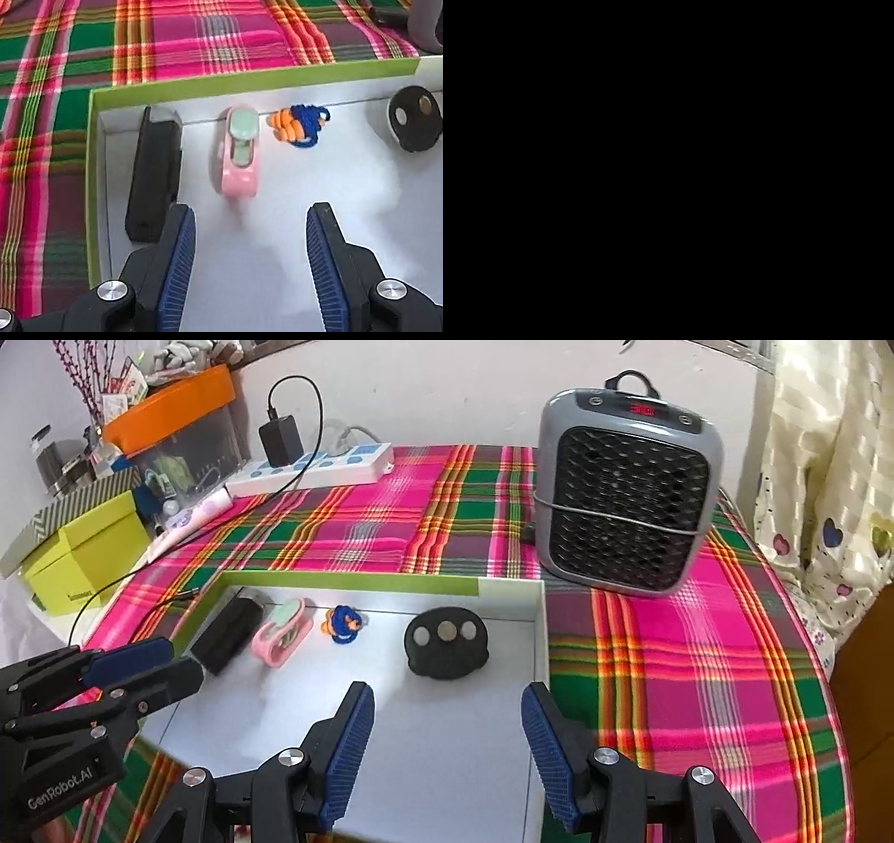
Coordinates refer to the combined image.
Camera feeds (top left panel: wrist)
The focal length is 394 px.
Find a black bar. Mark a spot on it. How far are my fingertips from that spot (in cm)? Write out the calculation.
Where the fingertips would meet: at (249, 217), depth ~ 13.1 cm
Black bar: at (152, 176), depth ~ 17.1 cm
Ahead = object depth - fingertip depth = 17.1 - 13.1 = 4.0 cm
Right of the fingertips ~ -4.3 cm
Down from the fingertips ~ -0.7 cm
Total distance = sqrt(ahead**2 + right**2 + down**2) = sqrt(4.0**2 + (-4.3)**2 + (-0.7)**2) = 5.9 cm
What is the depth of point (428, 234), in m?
0.189
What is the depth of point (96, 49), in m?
0.271
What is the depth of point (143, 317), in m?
0.071
